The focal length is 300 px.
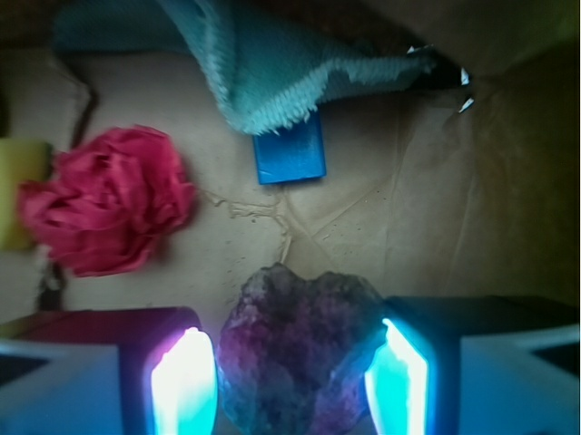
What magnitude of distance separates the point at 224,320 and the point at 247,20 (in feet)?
0.44

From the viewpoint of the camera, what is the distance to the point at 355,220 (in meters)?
0.15

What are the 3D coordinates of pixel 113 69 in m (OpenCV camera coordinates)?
(-0.082, -0.076, 0.143)

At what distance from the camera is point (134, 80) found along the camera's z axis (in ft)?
0.48

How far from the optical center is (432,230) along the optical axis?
14.3 cm

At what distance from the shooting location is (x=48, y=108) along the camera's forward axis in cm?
13.5

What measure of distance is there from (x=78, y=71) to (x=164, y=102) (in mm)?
46

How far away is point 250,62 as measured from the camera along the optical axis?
0.11 metres

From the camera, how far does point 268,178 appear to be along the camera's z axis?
133mm

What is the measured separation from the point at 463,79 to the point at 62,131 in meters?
0.18

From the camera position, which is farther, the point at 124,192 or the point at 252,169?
the point at 252,169

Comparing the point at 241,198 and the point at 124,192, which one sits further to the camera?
the point at 241,198

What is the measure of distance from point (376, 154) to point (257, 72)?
0.07 meters

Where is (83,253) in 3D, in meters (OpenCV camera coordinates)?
(-0.068, 0.011, 0.102)

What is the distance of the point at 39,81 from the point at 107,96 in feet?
0.11

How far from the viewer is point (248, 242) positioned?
0.15 metres

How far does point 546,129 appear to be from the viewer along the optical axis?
78 millimetres

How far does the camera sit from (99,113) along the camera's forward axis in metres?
0.14

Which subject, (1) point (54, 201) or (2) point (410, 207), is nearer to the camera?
(1) point (54, 201)

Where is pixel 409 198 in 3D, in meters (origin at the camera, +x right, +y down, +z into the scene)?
(0.067, -0.011, 0.147)

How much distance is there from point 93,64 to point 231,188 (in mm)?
93
